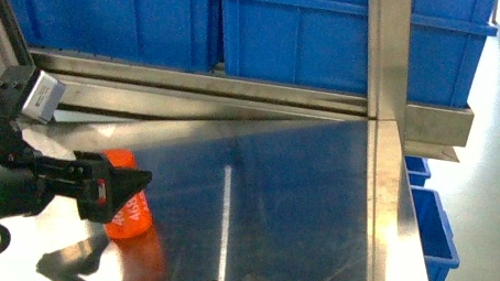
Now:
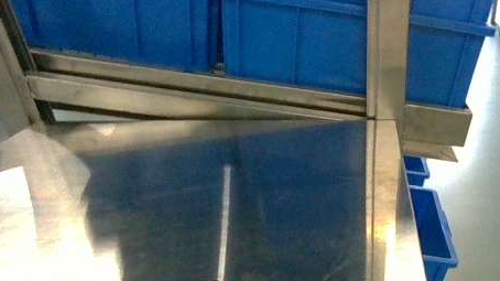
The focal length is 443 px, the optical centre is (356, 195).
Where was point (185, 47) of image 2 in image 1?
[186, 47]
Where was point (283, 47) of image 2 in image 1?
[284, 47]
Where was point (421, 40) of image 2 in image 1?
[422, 40]
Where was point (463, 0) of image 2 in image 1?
[464, 0]
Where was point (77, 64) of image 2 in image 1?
[77, 64]
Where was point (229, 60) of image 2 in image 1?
[230, 59]
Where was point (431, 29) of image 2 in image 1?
[432, 28]
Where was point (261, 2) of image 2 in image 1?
[262, 2]
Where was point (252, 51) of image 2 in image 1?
[253, 51]
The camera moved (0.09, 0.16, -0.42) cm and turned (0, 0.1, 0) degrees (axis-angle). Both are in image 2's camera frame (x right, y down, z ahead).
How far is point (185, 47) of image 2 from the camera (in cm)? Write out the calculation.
Match in image 1: (186, 47)
Lens distortion: small
Corrected for the turn = (186, 47) rotated by (0, -0.1, 0) degrees = (185, 47)
Shift in x = 185 - 185 = 0 px, too small to triangulate
Depth ≈ 83.6 cm
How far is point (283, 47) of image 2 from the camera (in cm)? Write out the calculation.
Match in image 1: (284, 47)
Lens distortion: small
Corrected for the turn = (284, 47) rotated by (0, -0.1, 0) degrees = (283, 47)
Shift in x = 283 - 283 = 0 px, too small to triangulate
Depth ≈ 78.4 cm
